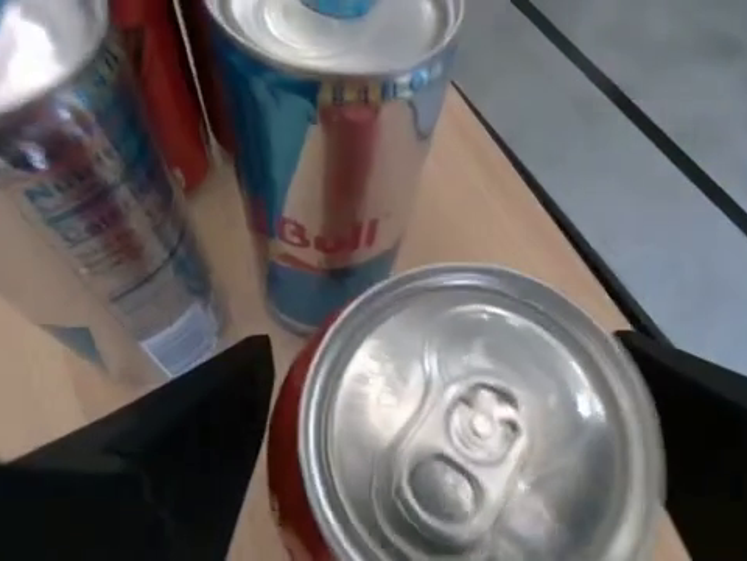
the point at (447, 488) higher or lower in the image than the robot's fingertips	lower
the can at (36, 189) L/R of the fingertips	left
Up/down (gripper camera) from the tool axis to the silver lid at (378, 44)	up
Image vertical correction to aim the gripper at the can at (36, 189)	up
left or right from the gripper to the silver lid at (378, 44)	left
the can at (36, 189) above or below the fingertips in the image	above
